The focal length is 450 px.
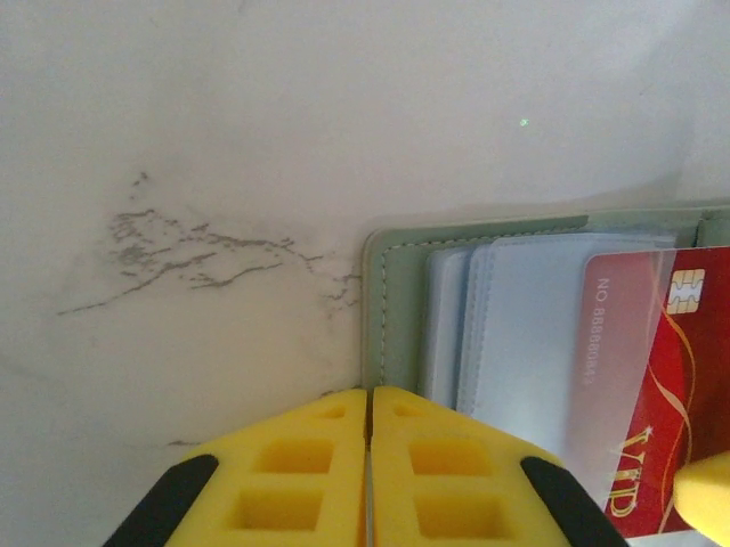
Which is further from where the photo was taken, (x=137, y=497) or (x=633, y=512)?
(x=633, y=512)

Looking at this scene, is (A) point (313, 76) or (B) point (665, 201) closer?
(A) point (313, 76)

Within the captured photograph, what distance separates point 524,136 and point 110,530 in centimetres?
10.6

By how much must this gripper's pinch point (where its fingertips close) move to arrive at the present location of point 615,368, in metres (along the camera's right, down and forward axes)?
(0.061, -0.006, 0.014)

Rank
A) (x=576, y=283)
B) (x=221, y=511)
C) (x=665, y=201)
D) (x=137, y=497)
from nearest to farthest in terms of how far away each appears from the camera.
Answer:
(x=221, y=511), (x=137, y=497), (x=576, y=283), (x=665, y=201)

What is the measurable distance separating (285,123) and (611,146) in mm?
80

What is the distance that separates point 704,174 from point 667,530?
103mm

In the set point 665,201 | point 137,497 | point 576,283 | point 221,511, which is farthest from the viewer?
point 665,201

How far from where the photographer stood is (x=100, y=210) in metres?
0.06

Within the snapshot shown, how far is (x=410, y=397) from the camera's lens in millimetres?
83

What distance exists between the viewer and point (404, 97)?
0.08 meters

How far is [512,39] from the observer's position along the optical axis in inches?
3.33

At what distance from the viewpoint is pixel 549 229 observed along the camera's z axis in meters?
0.10

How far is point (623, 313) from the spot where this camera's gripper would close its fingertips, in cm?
6.5

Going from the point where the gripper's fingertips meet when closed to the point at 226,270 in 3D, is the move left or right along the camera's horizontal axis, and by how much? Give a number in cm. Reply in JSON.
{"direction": "left", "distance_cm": 2.3}

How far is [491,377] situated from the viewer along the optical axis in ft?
0.31

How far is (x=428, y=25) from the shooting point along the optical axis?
0.250ft

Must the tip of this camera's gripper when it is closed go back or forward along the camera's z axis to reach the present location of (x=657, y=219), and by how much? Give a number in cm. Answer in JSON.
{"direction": "forward", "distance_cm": 2.1}

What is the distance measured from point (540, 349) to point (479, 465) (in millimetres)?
40

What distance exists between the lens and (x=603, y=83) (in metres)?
0.10

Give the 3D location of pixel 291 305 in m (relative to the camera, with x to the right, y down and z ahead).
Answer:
(-0.013, 0.006, 0.079)

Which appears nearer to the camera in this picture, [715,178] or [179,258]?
[179,258]

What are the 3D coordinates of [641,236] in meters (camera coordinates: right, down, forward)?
(0.065, -0.008, 0.104)

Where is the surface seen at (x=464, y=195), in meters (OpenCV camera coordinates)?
(0.020, -0.015, 0.089)

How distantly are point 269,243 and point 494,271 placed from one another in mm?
43

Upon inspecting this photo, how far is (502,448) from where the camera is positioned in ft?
0.21
